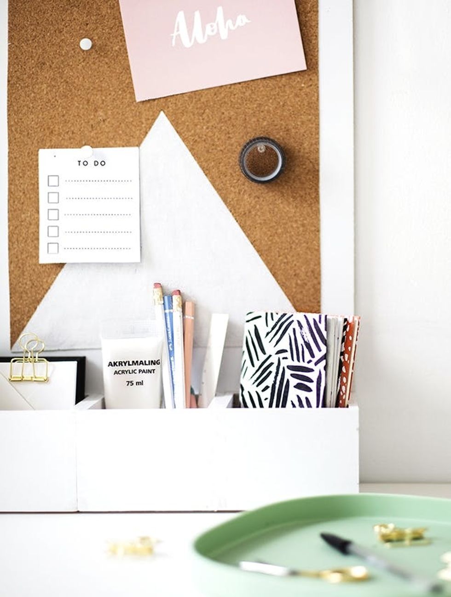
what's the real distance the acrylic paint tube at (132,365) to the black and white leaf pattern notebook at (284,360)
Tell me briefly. roughly 0.131 m
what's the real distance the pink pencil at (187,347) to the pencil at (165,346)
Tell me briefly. roughly 0.020 m
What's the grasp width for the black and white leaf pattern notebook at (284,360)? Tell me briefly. The black and white leaf pattern notebook at (284,360): about 0.077 m.
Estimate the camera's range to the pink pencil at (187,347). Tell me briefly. About 1.052 m.
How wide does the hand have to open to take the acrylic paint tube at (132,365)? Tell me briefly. Approximately 0.049 m.
